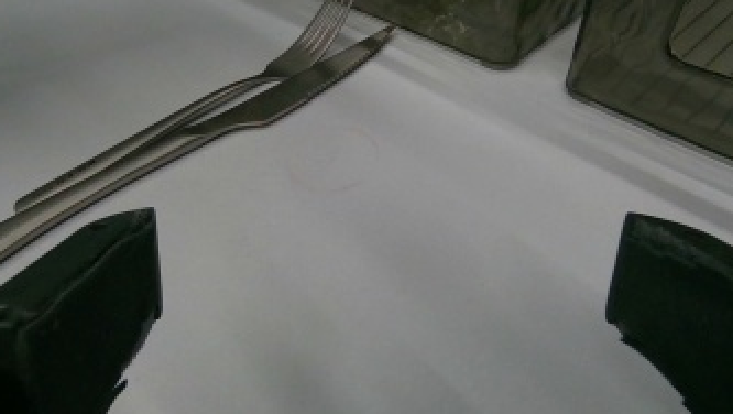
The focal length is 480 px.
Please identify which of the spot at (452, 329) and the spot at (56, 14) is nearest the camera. From the camera's viewpoint, the closer of the spot at (452, 329) and the spot at (56, 14) is the spot at (452, 329).
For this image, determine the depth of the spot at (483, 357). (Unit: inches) The spot at (483, 357) has a depth from the camera of 5.7 inches.
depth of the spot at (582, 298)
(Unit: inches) Looking through the camera, the spot at (582, 298) is about 6.1 inches away.
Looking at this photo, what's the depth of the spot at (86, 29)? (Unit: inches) The image puts the spot at (86, 29) at a depth of 11.9 inches.
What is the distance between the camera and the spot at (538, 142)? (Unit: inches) The range from the camera to the spot at (538, 142) is 7.9 inches.
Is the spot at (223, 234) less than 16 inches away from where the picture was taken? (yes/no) Yes.
